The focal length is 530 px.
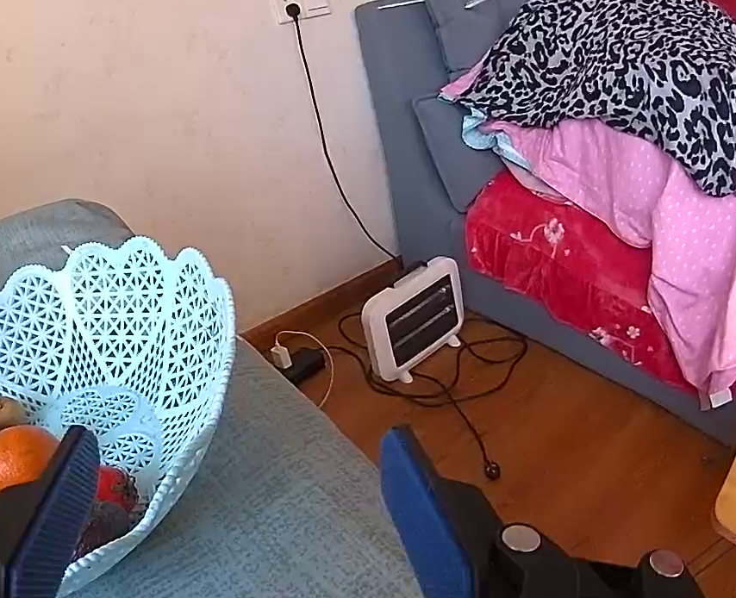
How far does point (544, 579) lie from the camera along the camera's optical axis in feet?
0.231

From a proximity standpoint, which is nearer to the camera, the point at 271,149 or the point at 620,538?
the point at 620,538

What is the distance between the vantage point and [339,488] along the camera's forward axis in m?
0.193

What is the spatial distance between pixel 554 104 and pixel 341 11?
25.38 inches

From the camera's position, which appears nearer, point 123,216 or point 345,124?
point 123,216

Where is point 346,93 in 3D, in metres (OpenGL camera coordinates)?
(-0.042, 0.578, -1.429)

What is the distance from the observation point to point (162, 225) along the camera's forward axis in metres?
1.223

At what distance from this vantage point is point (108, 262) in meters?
0.260

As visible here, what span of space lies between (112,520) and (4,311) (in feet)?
0.568

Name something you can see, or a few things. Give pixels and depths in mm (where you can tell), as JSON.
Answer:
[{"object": "dark fruit", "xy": [102, 526]}, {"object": "basket", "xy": [146, 288], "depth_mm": 254}]

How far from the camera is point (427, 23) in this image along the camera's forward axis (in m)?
1.370

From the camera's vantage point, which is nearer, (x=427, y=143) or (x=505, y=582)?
(x=505, y=582)

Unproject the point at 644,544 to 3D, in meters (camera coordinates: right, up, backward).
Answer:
(0.577, -0.462, -0.869)

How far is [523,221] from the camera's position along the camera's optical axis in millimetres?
1263

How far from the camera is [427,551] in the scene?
0.291ft

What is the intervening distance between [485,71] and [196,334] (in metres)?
1.289

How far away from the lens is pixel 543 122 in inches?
45.23

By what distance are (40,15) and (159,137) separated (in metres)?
0.415
